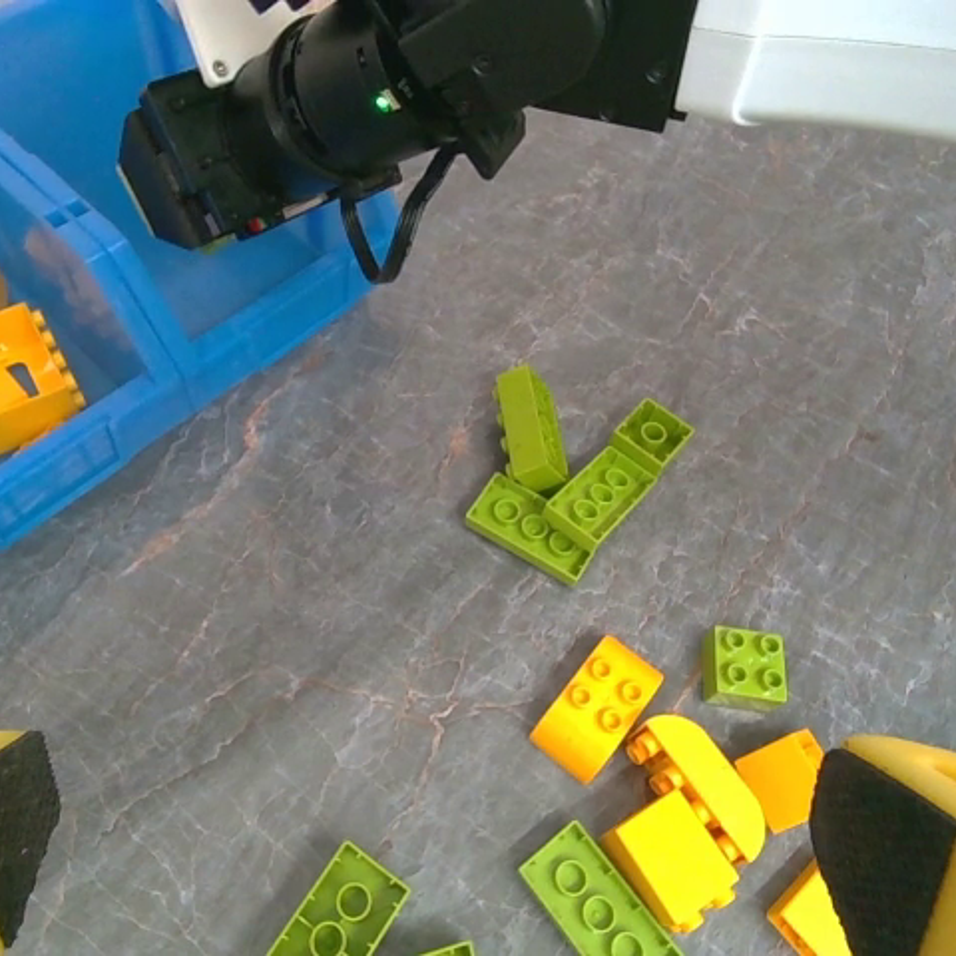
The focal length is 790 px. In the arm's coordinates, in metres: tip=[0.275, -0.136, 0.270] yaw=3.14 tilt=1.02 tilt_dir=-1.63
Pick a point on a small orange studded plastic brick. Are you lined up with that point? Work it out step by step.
Small orange studded plastic brick: pixel (582, 727)
Where the gripper would land if lowered vertically: (391, 909)
Error right in the image ≈ 0.081 m
Error up in the image ≈ 0.069 m
Image right, in the arm's axes = (cos(yaw), sin(yaw)) = (cos(3.14), sin(3.14)) = (-1.000, 0.002)
Image up, in the arm's axes = (-sin(yaw), cos(yaw)) = (-0.002, -1.000)
Move = error right × image right + error up × image up = 0.081 × (-1.000, 0.002) + 0.069 × (-0.002, -1.000) = (-0.081, -0.069) m
Goal = tip + move = (0.275, -0.136) + (-0.081, -0.069) = (0.194, -0.205) m
Length of the move = √((-0.081)² + (-0.069)²) = 0.106 m
Lined up (within 0.02 m)? 0.106 ≥ 0.02, so no
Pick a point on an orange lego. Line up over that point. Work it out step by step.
Orange lego: pixel (680, 755)
Where the gripper would land if lowered vertically: (391, 909)
Error right in the image ≈ 0.117 m
Error up in the image ≈ 0.055 m
Image right, in the arm's axes = (cos(yaw), sin(yaw)) = (cos(3.14), sin(3.14)) = (-1.000, 0.002)
Image up, in the arm's axes = (-sin(yaw), cos(yaw)) = (-0.002, -1.000)
Move = error right × image right + error up × image up = 0.117 × (-1.000, 0.002) + 0.055 × (-0.002, -1.000) = (-0.117, -0.055) m
Goal = tip + move = (0.275, -0.136) + (-0.117, -0.055) = (0.158, -0.191) m
Length of the move = √((-0.117)² + (-0.055)²) = 0.129 m
Lined up to begin with (within 0.02 m)? 0.129 ≥ 0.02, so no
